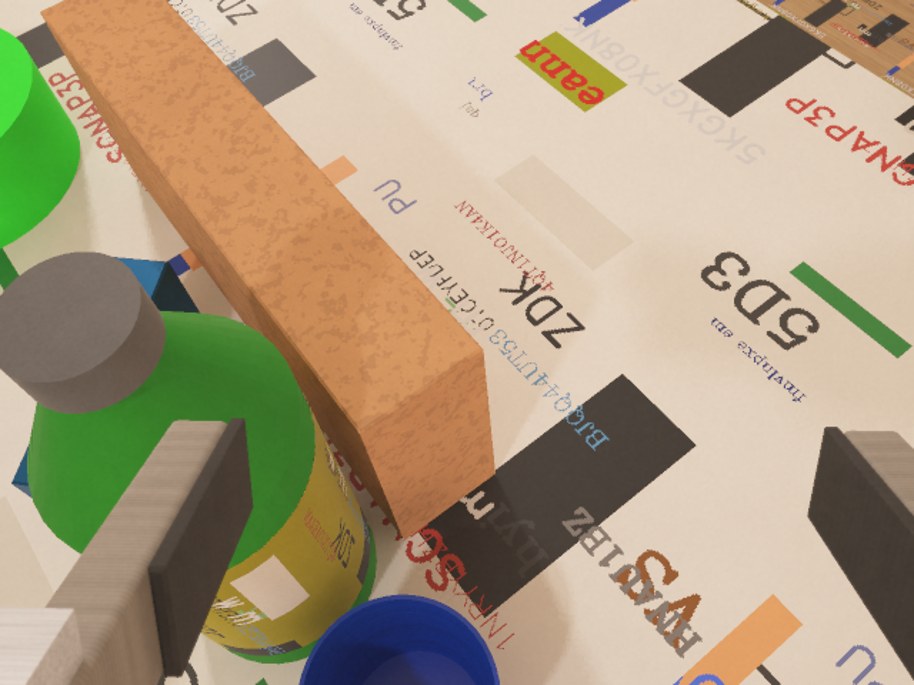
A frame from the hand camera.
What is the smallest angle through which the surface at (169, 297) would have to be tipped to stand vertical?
roughly 0 deg
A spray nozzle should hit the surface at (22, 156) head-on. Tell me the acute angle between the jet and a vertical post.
roughly 90 deg
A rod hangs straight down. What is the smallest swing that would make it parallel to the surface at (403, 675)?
roughly 90 deg
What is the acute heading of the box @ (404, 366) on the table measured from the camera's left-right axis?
roughly 53 deg
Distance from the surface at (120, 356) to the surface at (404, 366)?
roughly 0.094 m
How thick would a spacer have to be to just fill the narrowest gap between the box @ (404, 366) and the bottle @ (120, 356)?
roughly 0.006 m
